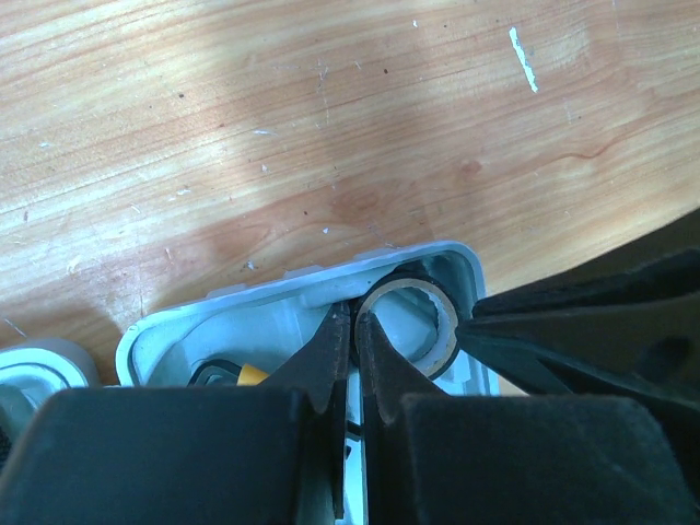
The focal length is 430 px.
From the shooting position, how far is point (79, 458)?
0.03m

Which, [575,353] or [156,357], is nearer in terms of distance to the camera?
[575,353]

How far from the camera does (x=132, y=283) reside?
0.14 metres

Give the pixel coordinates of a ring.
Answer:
(407, 287)

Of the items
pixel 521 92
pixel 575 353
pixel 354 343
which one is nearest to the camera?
pixel 575 353

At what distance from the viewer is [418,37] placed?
0.508 ft

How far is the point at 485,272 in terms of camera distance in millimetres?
179

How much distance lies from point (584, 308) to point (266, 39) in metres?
0.13

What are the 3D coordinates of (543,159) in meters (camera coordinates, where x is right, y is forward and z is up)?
(0.078, 0.178, 0.045)

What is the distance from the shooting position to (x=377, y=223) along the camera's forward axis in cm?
16.2

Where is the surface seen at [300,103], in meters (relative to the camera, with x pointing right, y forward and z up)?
(-0.019, 0.147, 0.056)

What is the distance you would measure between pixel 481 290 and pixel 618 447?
123 millimetres

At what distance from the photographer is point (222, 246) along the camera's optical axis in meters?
0.15

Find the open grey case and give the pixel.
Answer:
(273, 304)

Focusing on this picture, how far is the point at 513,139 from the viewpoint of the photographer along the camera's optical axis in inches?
6.80

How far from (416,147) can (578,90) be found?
0.255ft

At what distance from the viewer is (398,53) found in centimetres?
15.4

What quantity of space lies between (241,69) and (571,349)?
127 mm

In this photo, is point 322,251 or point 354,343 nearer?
point 354,343
